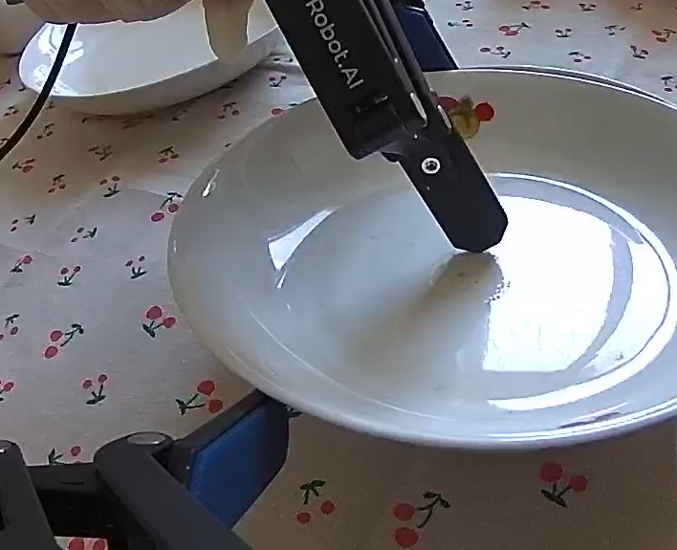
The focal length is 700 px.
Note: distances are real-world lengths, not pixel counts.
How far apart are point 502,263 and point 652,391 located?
0.179 feet

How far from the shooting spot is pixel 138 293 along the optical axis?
10.65 inches

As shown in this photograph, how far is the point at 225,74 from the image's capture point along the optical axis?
0.346 meters

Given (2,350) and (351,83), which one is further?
(2,350)

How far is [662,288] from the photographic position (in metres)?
0.158

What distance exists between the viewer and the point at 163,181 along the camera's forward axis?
321 mm

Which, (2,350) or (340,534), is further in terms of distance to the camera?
(2,350)

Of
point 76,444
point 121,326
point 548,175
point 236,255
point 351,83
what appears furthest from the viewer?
point 121,326

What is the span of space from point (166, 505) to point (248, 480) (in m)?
0.036

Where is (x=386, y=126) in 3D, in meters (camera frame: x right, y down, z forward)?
(0.011, -0.034, 0.159)

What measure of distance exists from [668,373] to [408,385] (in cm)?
5.6

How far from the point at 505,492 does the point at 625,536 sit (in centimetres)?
3.6

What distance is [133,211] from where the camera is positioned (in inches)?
12.10

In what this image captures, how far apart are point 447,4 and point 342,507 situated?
322 millimetres

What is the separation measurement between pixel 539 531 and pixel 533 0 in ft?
1.088

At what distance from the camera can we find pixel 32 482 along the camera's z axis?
3.33 inches

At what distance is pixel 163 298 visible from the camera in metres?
0.266

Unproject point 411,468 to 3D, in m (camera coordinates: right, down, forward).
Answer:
(0.020, 0.055, 0.198)

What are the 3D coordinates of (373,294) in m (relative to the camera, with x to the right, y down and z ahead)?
(0.008, 0.005, 0.173)

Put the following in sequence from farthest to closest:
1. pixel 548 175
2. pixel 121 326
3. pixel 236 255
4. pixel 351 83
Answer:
1. pixel 121 326
2. pixel 548 175
3. pixel 236 255
4. pixel 351 83

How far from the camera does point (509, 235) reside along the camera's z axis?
0.592 feet

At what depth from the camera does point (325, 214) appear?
19.7 centimetres

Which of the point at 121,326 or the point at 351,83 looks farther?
the point at 121,326
